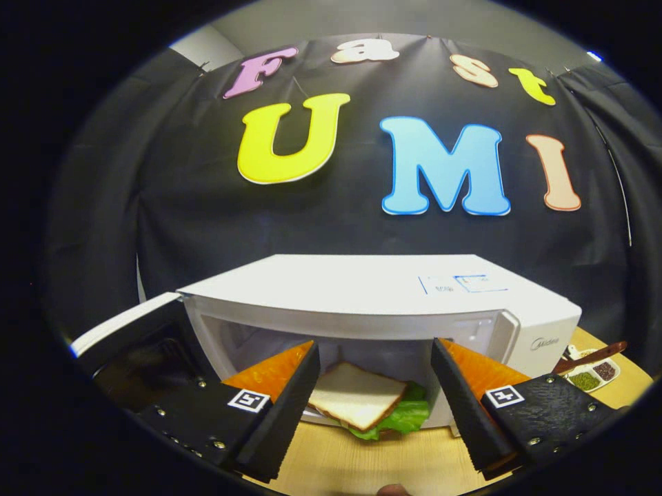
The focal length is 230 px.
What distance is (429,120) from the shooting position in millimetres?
449

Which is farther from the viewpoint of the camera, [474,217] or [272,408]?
[474,217]

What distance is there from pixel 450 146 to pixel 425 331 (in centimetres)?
52.6

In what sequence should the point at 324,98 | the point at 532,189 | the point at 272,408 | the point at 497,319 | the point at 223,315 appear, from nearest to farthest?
the point at 272,408
the point at 497,319
the point at 223,315
the point at 532,189
the point at 324,98

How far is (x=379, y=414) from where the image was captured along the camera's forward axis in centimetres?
18.0

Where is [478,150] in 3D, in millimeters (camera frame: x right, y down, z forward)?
(366, -296, 425)

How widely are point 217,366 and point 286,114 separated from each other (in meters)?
0.664

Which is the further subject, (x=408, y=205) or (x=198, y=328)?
(x=408, y=205)

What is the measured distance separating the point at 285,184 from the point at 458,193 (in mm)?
419

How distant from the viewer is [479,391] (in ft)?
0.203

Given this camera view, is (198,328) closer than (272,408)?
No

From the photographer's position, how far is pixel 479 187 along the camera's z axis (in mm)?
430

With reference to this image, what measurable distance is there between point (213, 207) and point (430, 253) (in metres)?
0.590

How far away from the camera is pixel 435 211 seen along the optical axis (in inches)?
17.97

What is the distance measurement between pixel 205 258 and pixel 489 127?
91.8cm

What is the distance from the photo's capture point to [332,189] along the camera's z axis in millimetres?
498

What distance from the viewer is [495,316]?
4.80 inches

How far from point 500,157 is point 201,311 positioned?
705mm

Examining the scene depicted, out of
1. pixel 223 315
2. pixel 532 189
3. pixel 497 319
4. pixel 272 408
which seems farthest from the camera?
pixel 532 189

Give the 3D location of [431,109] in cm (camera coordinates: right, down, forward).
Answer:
(24.8, -43.9, 44.6)

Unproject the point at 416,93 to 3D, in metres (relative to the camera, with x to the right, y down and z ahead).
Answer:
(0.211, -0.510, 0.452)

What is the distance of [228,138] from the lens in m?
0.555

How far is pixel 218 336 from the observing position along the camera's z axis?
0.225 metres
